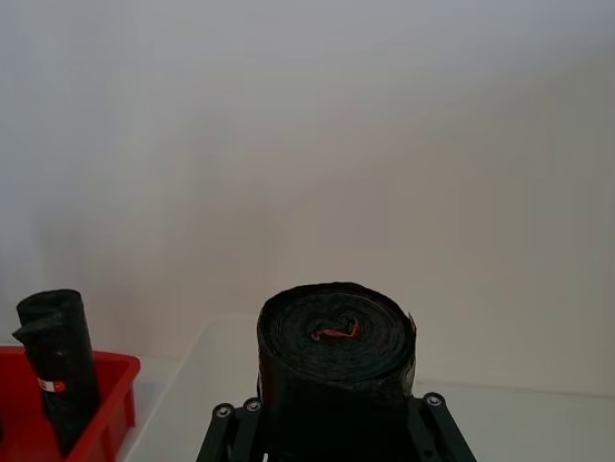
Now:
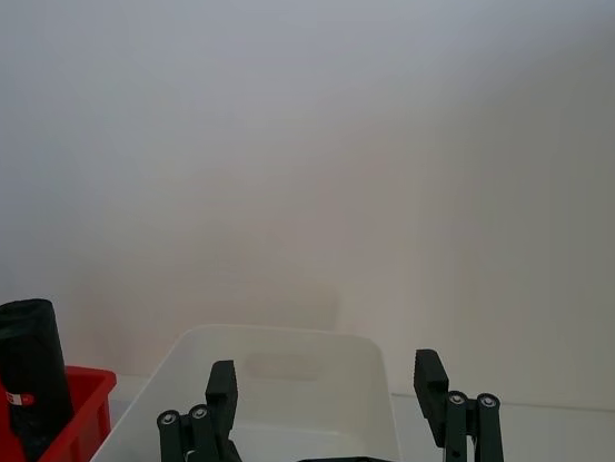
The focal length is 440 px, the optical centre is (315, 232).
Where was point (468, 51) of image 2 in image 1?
[496, 46]
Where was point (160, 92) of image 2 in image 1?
[182, 81]
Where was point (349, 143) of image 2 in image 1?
[372, 135]
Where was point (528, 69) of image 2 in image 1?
[555, 66]
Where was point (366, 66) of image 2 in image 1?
[392, 59]
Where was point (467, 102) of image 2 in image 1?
[492, 98]
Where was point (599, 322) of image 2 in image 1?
[607, 313]
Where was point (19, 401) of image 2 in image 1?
[52, 388]
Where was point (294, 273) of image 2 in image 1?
[311, 262]
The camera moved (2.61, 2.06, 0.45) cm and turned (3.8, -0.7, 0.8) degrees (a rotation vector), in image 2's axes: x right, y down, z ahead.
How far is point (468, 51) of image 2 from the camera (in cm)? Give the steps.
Same point in image 1: (496, 46)
Lens distortion: small
Corrected for the turn = (496, 46) rotated by (-3.8, 0.7, -0.8) degrees = (495, 76)
Shift in x = 495 − 468 = 27 px
Pixels from centre = 495 − 315 = 180 px
Depth = (focal length × move right − pixels from centre × move ahead) ÷ shift = (440 × 2.61 − 180 × 0.45) ÷ 27 = (1148.4 − 81) ÷ 27 = 1067.4 ÷ 27 = 39.5 cm
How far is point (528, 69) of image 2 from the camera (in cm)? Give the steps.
Same point in image 1: (555, 66)
Lens distortion: small
Corrected for the turn = (555, 66) rotated by (-3.8, 0.7, -0.8) degrees = (554, 94)
Shift in x = 554 − 528 = 26 px
Pixels from centre = 554 − 315 = 239 px
Depth = (focal length × move right − pixels from centre × move ahead) ÷ shift = (440 × 2.61 − 239 × 0.45) ÷ 26 = (1148.4 − 107.55) ÷ 26 = 1040.85 ÷ 26 = 40.0 cm
